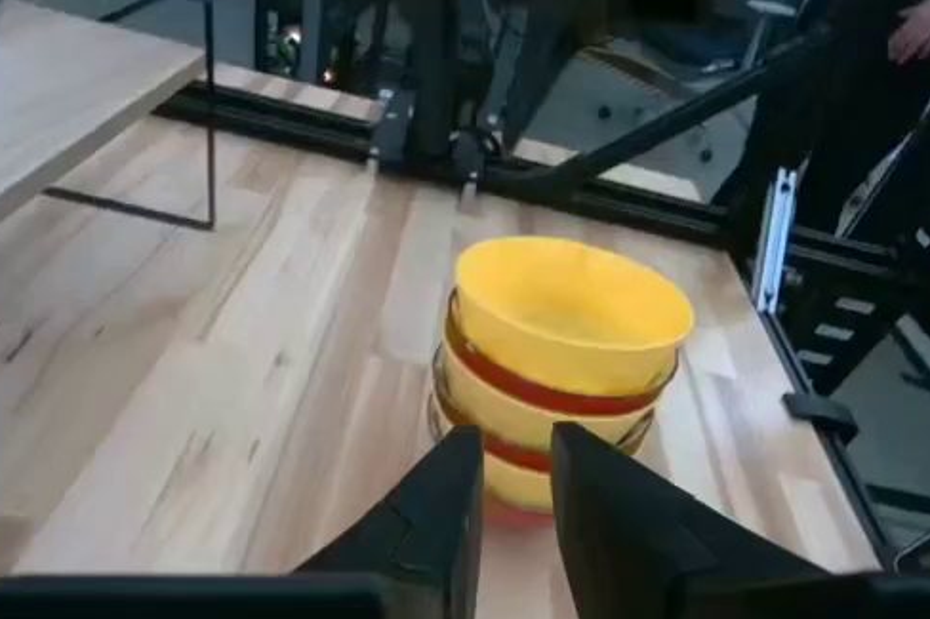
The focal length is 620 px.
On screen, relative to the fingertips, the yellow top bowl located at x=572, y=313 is higher.
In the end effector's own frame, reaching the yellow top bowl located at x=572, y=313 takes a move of 1.8 inches to the right, 1.6 inches down and 8.8 inches forward.
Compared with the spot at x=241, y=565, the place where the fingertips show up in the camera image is higher.
